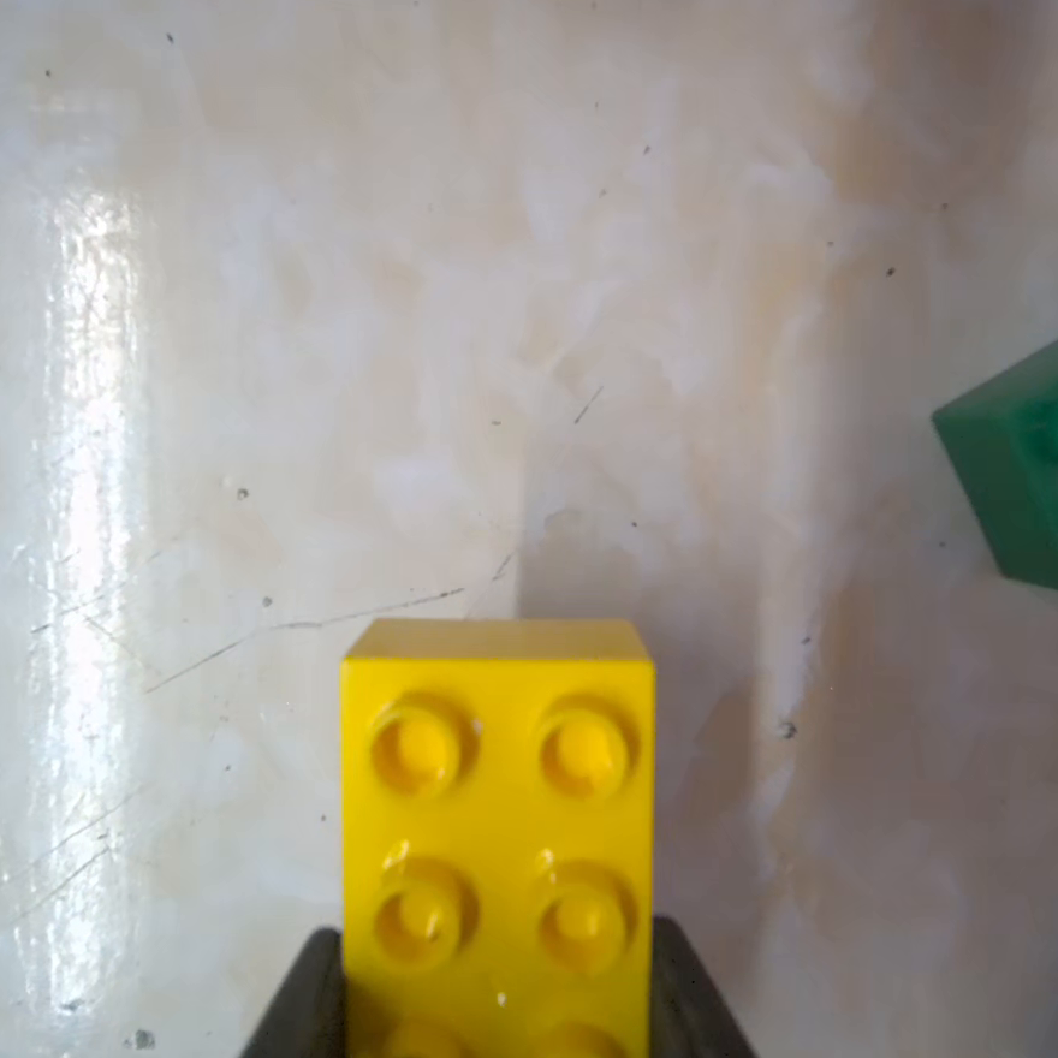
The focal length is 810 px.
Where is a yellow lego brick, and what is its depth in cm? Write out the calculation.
Pixel: (498, 717)
Endpoints: (345, 883), (651, 886)
Apparent span = sqrt((651 - 345)**2 + (886 - 883)**2) = 306 px
Physical span ~ 3.0 cm
Distance = focal length * physical span / apparent span = 810 * 3.0 / 306 = 7.9 cm
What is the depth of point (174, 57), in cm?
13.1
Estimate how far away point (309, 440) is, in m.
0.14
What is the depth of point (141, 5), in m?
0.13
